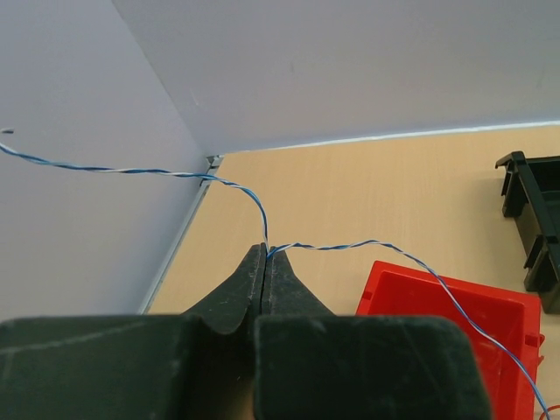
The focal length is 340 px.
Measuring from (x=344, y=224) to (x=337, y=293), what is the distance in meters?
0.095

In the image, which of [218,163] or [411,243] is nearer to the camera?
[411,243]

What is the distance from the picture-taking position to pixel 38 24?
1.176 ft

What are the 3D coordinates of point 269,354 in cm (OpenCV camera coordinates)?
(-0.1, 1.3, 3.3)

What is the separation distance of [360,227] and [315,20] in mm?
258

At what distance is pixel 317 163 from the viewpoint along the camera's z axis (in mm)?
520

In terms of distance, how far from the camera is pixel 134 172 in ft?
1.567

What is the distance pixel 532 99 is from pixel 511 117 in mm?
31

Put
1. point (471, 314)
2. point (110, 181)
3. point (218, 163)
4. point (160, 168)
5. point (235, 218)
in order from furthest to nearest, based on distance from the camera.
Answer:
point (218, 163)
point (160, 168)
point (235, 218)
point (110, 181)
point (471, 314)

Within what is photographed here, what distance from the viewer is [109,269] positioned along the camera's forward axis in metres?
0.438

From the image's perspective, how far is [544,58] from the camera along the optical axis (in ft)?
1.278

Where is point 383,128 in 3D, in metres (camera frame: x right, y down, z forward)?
(0.151, -0.130, 0.511)

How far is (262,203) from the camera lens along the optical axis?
498mm

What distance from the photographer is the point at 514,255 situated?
13.38 inches

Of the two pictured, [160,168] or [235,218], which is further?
[160,168]

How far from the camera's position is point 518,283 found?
1.052 ft

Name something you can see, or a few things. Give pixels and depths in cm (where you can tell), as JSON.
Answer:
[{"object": "blue-and-white twisted wire", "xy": [350, 246]}, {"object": "red bin", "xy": [499, 374], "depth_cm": 27.4}]

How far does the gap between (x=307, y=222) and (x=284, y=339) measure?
1.370 feet
